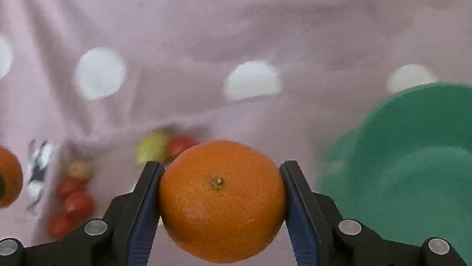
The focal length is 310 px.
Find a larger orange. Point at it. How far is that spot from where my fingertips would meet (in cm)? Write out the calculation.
Where the fingertips would meet: pixel (225, 173), depth ≈ 12.9 cm
Larger orange: pixel (222, 194), depth ≈ 9.4 cm
Ahead = object depth - fingertip depth = 9.4 - 12.9 = -3.5 cm
Right of the fingertips ≈ -0.1 cm
Down from the fingertips ≈ -0.3 cm
Total distance = √(ahead² + right² + down²) = √((-3.5)² + (-0.1)² + (-0.3)²) = 3.5 cm
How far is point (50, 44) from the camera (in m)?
0.372
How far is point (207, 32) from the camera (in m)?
0.366
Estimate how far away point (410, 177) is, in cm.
23.6
